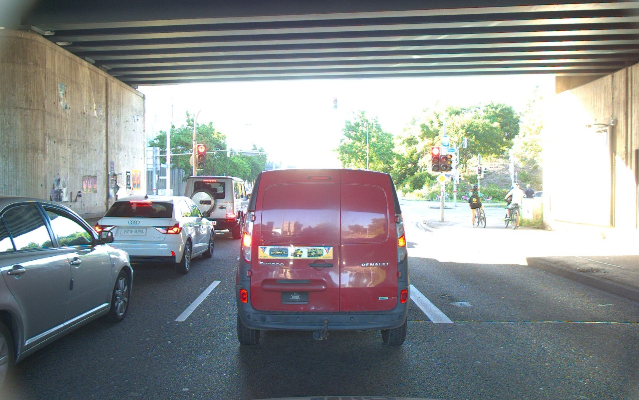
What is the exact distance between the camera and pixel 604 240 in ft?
49.1

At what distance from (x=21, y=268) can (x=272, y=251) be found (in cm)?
207

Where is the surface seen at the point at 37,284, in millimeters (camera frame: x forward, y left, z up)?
(4277, 2287, -664)

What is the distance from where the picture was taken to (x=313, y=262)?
5034 millimetres

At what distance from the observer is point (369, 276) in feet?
16.7

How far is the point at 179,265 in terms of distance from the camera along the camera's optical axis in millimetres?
9890

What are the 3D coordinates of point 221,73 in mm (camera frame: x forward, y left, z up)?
(18381, 3536, 4014)

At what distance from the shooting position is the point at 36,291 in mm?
4268

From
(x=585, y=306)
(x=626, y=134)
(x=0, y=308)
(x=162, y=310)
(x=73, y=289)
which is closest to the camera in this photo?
(x=0, y=308)

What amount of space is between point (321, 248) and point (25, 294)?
2465mm

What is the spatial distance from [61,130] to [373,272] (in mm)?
10986

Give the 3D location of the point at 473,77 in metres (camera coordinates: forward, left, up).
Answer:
(18.51, -5.11, 3.92)

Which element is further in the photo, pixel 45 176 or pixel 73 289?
pixel 45 176

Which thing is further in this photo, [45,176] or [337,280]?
[45,176]

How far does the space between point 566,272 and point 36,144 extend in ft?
38.4

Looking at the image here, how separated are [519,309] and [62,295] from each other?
5637 millimetres

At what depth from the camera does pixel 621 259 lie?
11317 mm

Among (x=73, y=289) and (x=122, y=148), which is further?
(x=122, y=148)

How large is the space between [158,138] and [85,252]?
72164 mm

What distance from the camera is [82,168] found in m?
14.5

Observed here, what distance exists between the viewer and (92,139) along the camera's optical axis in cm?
1526

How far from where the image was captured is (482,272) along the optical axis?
35.4 ft

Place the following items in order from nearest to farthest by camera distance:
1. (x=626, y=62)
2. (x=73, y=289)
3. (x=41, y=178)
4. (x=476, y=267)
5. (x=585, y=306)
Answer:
(x=73, y=289)
(x=585, y=306)
(x=476, y=267)
(x=41, y=178)
(x=626, y=62)
